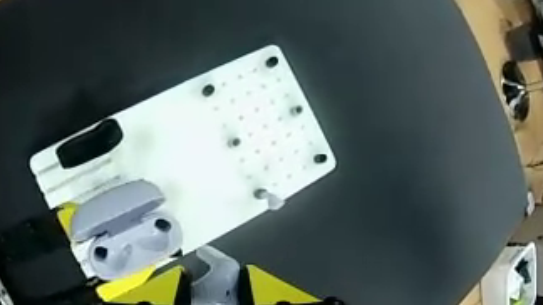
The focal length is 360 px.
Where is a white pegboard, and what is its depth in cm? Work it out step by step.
Position in the image: (228, 136)
Endpoints: (151, 99), (218, 236)
Size in the image = √((218 − 151)² + (236 − 99)²) = 153 px
True size ≈ 15.6 cm
Depth = focal length × true size / size in the image = 360 × 15.6 / 153 = 36.7 cm
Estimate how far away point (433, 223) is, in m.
0.430
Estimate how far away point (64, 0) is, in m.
0.347
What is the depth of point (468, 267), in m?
0.443
